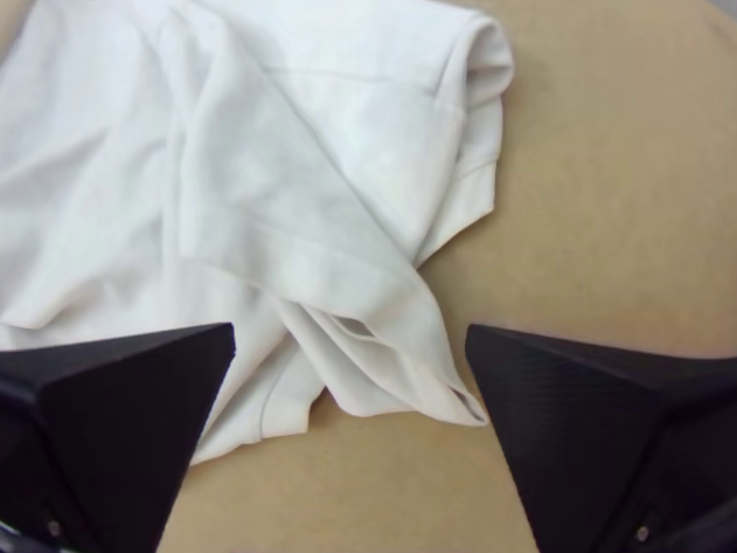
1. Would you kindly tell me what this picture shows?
The picture shows a rumpled white fabric item on a tan surface, seen between two black gripper fingers.
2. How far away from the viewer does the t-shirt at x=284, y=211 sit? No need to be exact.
Around 15 centimetres
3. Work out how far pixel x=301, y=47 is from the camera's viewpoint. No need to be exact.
Around 18 centimetres
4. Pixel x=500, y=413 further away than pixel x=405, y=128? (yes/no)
No
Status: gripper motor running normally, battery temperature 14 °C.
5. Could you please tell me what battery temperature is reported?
The reported battery temperature is 14 °C.
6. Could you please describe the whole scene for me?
A crumpled piece of white fabric, which looks like a garment with hems and seams, lies on a plain tan surface. Two dark gripper fingers reach in from the lower left and lower right corners.
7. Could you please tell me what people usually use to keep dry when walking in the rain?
People usually use an umbrella or a raincoat.
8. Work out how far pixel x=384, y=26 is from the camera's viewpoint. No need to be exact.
Around 17 centimetres
